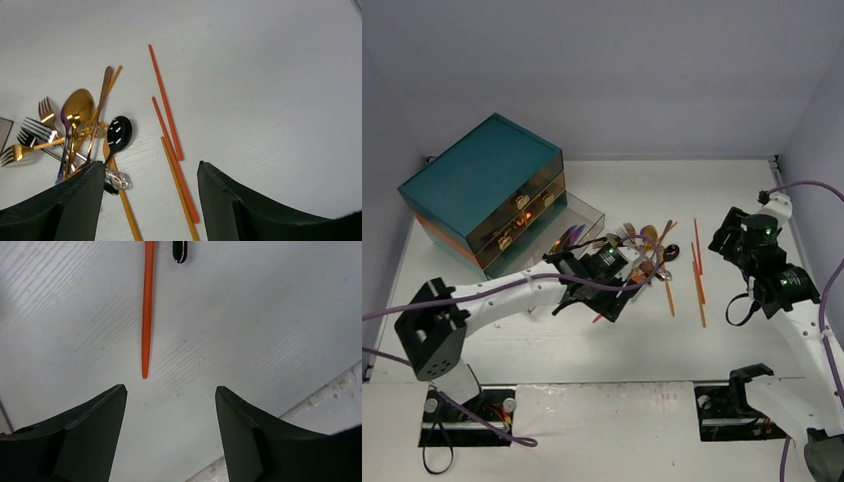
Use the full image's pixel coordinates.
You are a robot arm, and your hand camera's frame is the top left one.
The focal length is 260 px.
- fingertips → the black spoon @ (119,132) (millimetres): 225
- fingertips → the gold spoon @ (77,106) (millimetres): 283
